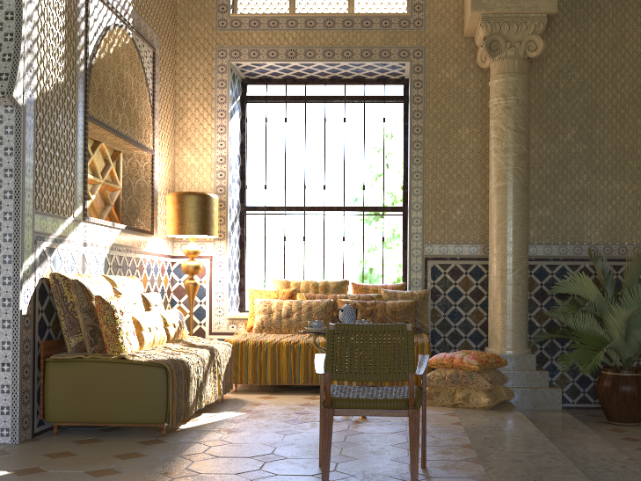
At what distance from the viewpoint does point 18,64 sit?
289 inches

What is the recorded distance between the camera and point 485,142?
12.0m

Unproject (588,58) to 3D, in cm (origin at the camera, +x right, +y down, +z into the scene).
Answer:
(413, -280, 1189)

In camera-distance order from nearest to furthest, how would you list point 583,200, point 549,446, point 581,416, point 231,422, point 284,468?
1. point 284,468
2. point 549,446
3. point 231,422
4. point 581,416
5. point 583,200

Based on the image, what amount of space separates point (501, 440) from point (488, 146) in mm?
5778

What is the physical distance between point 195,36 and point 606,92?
6.43m

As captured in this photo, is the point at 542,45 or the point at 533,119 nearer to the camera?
the point at 542,45

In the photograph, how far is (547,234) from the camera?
11792 mm

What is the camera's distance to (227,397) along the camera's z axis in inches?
404

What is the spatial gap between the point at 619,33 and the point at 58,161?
848cm

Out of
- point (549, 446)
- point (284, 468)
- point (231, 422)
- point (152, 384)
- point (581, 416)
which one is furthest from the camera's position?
point (581, 416)

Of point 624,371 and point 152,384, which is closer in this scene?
point 152,384

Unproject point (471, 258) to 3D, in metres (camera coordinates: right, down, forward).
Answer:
(2.33, 0.27, 11.87)

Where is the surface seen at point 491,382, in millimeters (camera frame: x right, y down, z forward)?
(2063, 1713, 9244)

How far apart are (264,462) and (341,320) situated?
2647mm

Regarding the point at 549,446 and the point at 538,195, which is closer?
the point at 549,446

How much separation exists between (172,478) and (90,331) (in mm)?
2399

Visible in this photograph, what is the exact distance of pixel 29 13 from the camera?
7637 millimetres

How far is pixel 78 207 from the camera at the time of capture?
343 inches

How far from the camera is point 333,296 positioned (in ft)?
38.0

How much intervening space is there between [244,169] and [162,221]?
2.06 meters

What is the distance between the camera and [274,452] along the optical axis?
6.83 metres

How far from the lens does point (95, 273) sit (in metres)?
9.04
